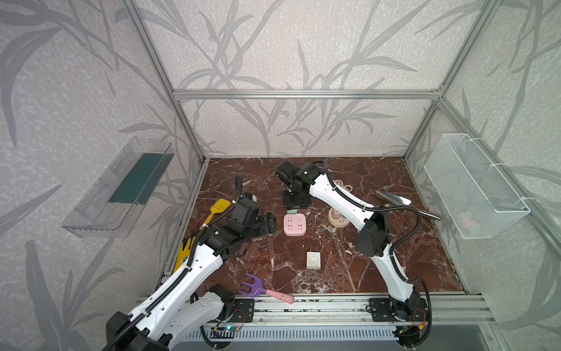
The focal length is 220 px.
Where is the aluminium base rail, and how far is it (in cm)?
(446, 311), 76.7 cm
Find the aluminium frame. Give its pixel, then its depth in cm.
(445, 309), 76.9 cm
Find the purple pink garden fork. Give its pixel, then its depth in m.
(257, 290), 0.780 m
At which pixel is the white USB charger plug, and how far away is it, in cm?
(313, 259), 84.4 cm
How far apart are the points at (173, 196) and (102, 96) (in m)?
0.500
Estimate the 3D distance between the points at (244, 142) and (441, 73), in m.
0.983
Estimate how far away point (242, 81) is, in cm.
94.0
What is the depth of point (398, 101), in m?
1.030
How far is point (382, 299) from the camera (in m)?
0.768
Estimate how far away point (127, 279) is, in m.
0.737
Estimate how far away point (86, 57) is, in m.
0.591
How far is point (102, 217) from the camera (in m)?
0.631
